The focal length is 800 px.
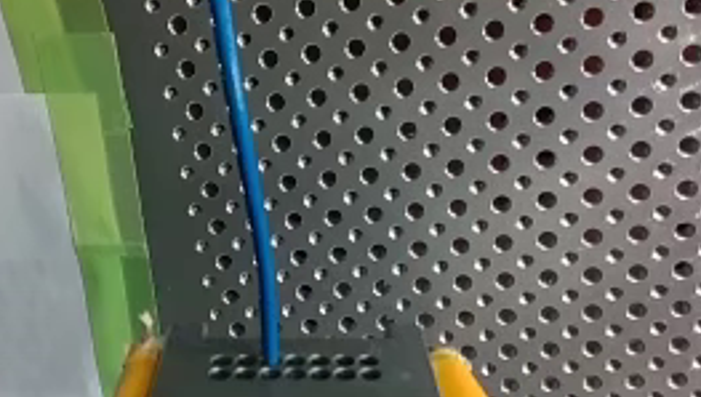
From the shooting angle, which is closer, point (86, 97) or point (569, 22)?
point (569, 22)

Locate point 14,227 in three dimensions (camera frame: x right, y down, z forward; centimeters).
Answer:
(-18.1, 1.5, 42.1)

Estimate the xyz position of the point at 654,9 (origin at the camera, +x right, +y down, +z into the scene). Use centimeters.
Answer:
(12.6, -7.8, 35.5)

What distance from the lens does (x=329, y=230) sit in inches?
15.79

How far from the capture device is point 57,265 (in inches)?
16.73

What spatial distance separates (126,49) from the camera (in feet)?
1.24

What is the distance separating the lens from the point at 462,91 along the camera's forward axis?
14.66 inches

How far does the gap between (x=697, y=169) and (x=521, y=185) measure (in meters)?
0.07

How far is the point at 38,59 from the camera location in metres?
0.38

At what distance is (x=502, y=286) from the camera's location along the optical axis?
40.6 cm

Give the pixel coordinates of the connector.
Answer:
(297, 385)

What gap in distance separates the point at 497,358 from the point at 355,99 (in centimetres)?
15.3

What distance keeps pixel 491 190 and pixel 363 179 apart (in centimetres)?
6.0

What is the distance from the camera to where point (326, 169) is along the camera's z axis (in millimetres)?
390

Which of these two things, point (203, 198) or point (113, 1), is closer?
point (113, 1)

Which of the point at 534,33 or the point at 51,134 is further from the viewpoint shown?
the point at 51,134

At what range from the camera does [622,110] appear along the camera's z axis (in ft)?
1.21

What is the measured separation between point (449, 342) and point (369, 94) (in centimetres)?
13.6
